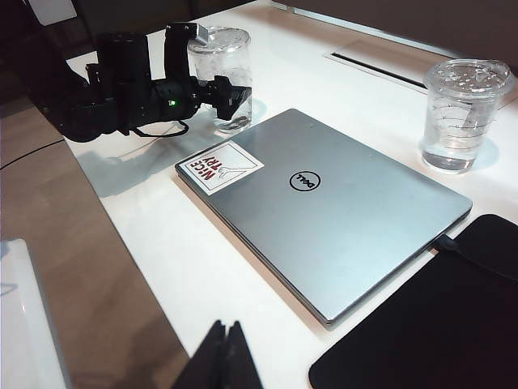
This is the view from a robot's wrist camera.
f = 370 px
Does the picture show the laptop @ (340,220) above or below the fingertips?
The laptop @ (340,220) appears above the fingertips in the picture.
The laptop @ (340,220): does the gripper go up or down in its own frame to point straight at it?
Go down.
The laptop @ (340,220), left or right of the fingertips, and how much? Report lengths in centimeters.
Something like 9.2cm right.
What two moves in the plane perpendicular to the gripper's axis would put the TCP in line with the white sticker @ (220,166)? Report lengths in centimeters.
Move 6.1cm left and 16.1cm down.
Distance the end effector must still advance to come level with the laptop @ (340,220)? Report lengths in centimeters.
Estimated 28.7cm.
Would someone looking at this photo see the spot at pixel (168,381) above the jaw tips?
No.
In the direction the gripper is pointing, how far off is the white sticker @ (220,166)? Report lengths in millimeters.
The white sticker @ (220,166) is 406mm ahead.
